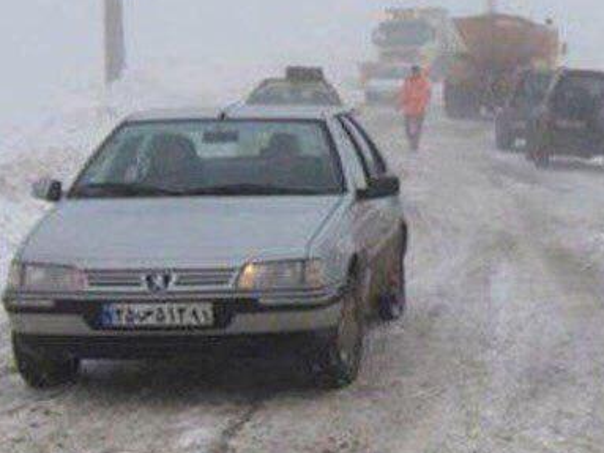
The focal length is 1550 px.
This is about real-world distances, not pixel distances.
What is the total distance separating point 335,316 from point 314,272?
275 millimetres

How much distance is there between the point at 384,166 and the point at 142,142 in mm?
1814

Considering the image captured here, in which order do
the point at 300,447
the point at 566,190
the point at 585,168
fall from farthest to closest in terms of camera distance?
the point at 585,168 > the point at 566,190 > the point at 300,447

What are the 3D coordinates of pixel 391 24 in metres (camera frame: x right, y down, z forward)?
(2.77, -6.19, 48.00)

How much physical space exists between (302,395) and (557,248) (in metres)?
6.49

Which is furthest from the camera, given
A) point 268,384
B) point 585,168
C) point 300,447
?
point 585,168

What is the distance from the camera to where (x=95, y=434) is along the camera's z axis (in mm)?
7485

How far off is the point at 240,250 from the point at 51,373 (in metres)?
1.31

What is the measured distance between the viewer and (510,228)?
15.9 m

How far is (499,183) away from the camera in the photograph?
21610 mm

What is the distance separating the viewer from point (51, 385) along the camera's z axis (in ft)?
27.9

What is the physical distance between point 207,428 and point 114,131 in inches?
106

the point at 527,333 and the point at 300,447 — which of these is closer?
the point at 300,447

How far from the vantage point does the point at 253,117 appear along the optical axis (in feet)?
31.1

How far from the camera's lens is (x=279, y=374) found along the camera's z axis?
8781 millimetres

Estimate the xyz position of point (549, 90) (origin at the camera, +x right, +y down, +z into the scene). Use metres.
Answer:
(4.06, -2.22, 25.43)

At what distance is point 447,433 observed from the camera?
24.3 ft

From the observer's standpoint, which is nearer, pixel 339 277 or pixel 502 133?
pixel 339 277

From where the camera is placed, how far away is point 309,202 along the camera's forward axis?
28.8 feet

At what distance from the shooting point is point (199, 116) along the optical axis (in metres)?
9.57

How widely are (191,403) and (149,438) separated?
0.71 m

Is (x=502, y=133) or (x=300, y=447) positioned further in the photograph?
(x=502, y=133)

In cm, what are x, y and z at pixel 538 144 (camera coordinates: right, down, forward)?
(389, -135, 2548)
